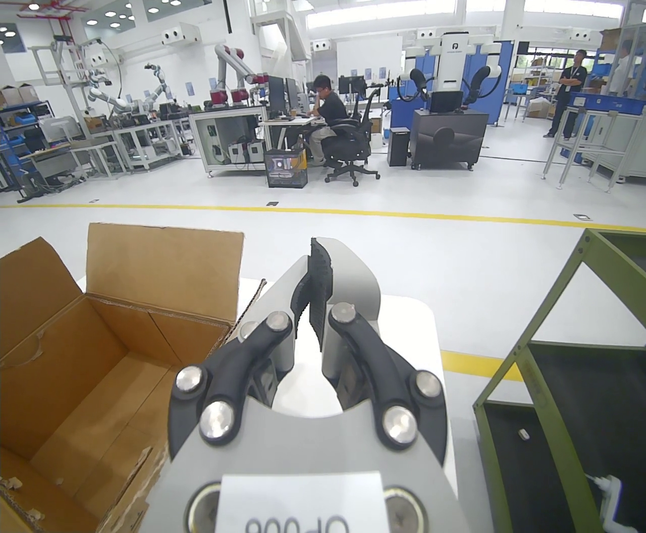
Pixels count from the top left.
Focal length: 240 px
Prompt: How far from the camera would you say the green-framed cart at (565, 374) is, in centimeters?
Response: It's 51.6 centimeters away.

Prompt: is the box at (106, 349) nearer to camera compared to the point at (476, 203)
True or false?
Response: true

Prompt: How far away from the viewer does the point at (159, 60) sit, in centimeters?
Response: Depth: 506.1 centimeters.

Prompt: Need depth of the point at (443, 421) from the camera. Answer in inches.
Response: 2.4 inches or so.

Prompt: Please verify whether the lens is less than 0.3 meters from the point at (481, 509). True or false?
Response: false

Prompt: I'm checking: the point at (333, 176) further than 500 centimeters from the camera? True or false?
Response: false

